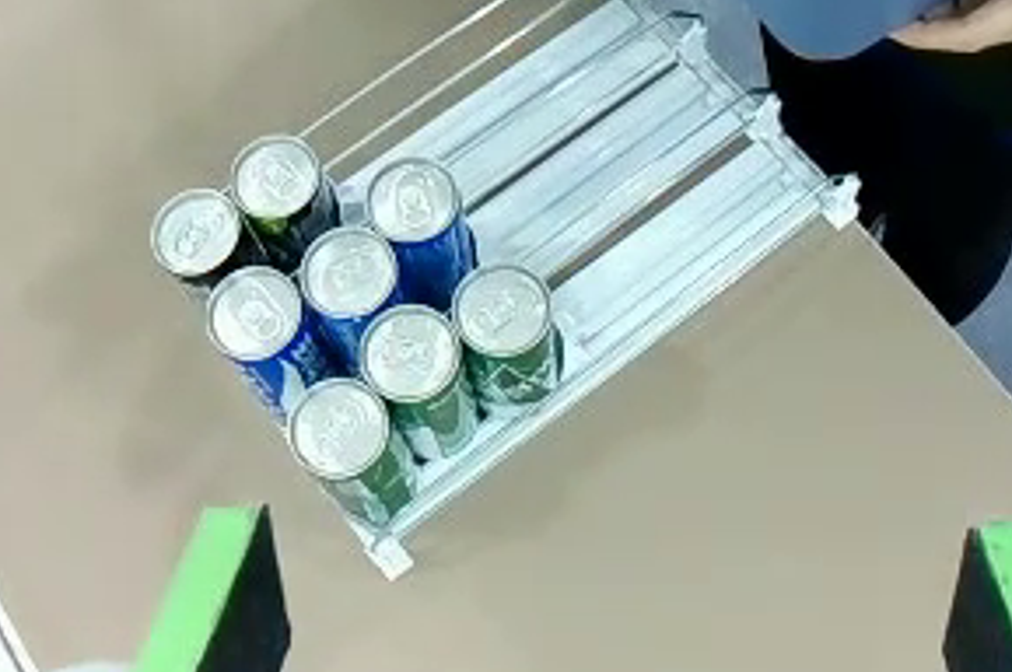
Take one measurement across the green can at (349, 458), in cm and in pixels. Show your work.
True size ≈ 4.8 cm
Edge pixels: (324, 484), (391, 417)
Apparent size = √((391 − 324)² + (484 − 417)²) = 95 px
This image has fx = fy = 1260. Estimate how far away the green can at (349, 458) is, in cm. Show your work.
Distance from the camera = focal length × true size / apparent size = 1260 × 4.8 / 95 = 63.7 cm
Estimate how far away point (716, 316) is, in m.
0.79
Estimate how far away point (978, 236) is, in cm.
114.3
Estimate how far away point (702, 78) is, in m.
0.86
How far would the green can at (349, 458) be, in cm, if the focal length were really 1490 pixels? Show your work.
Distance from the camera = focal length × true size / apparent size = 1490 × 4.8 / 95 = 75.3 cm
